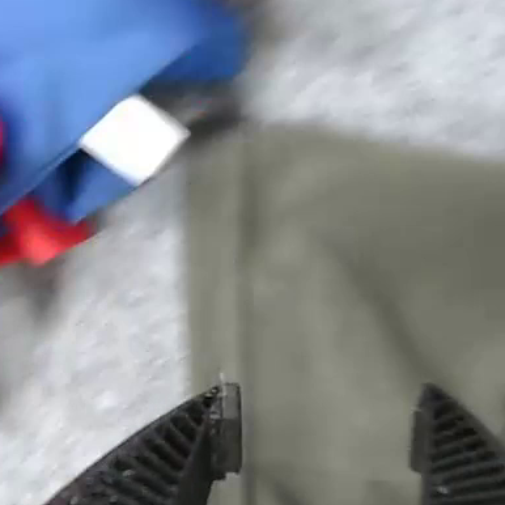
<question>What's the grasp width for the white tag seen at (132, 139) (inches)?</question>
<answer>Approximately 0.6 in.</answer>
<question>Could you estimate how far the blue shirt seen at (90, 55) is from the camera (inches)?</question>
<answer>Roughly 4.7 in.</answer>
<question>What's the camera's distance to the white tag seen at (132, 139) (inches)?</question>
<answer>Roughly 5.1 in.</answer>
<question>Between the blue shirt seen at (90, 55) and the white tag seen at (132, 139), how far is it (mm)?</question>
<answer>Best guess: 18 mm.</answer>
